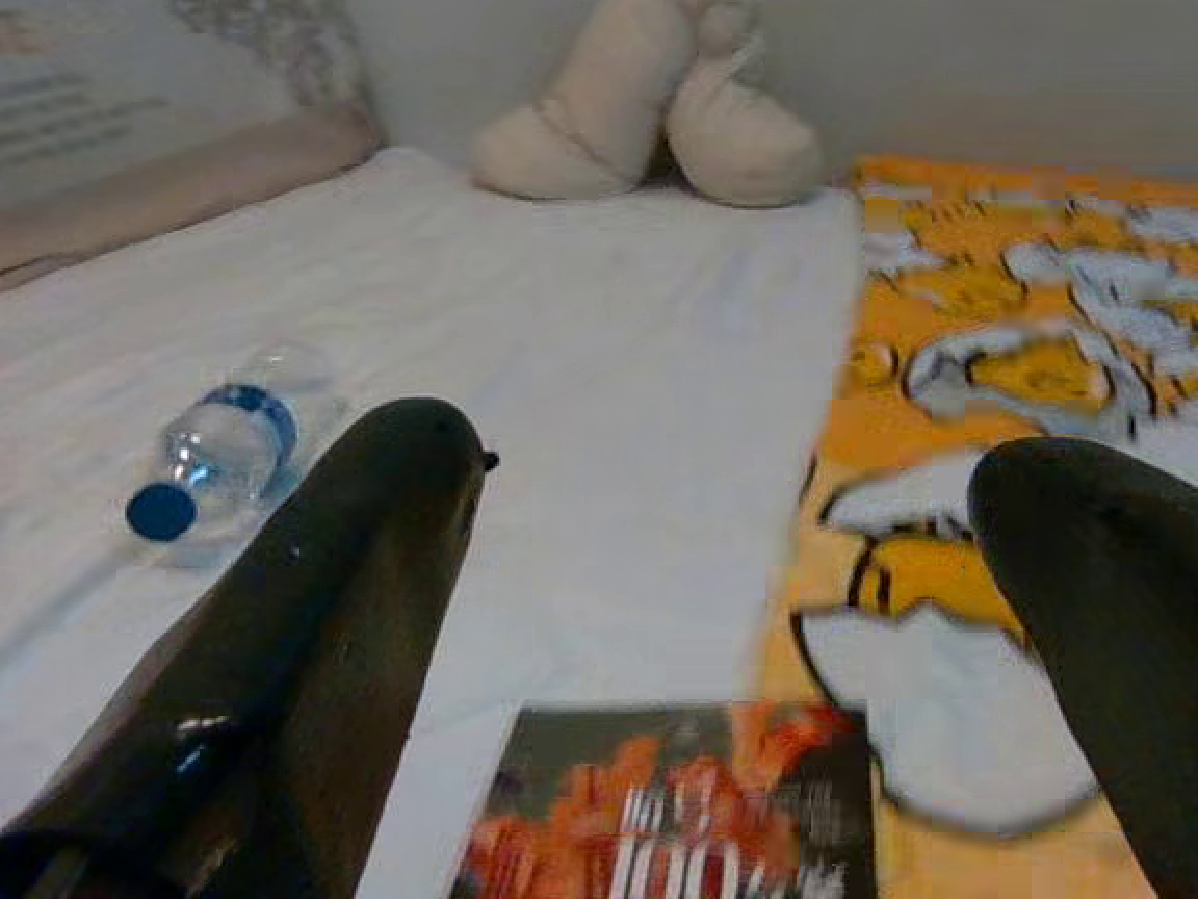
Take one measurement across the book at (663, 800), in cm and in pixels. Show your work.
True size ≈ 13.7 cm
Endpoints: (485, 800), (870, 800)
Apparent size = 870 - 485 = 385 px
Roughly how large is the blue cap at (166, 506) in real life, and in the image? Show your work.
True size ≈ 2.9 cm
Endpoints: (140, 533), (184, 489)
Apparent size = √((184 - 140)² + (533 - 489)²) = 62 px
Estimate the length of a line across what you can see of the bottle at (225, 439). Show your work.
True size ≈ 6.1 cm
Endpoints: (196, 404), (266, 489)
Apparent size = √((266 - 196)² + (489 - 404)²) = 110 px
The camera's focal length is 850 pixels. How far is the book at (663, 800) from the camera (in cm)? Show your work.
Distance = focal length · true size / apparent size = 850 · 13.7 / 385 = 30.2 cm
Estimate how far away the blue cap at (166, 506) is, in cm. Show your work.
Distance = focal length · true size / apparent size = 850 · 2.9 / 62 = 39.8 cm
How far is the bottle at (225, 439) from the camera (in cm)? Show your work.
Distance = focal length · true size / apparent size = 850 · 6.1 / 110 = 47.1 cm
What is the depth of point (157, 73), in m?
0.97
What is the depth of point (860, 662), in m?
0.36
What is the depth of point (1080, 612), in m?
0.08
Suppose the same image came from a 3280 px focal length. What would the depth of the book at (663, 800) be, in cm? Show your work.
Distance = focal length · true size / apparent size = 3280 · 13.7 / 385 = 116.7 cm
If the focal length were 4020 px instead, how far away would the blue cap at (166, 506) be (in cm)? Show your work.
Distance = focal length · true size / apparent size = 4020 · 2.9 / 62 = 188.0 cm
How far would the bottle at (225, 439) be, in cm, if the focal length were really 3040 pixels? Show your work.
Distance = focal length · true size / apparent size = 3040 · 6.1 / 110 = 168.6 cm
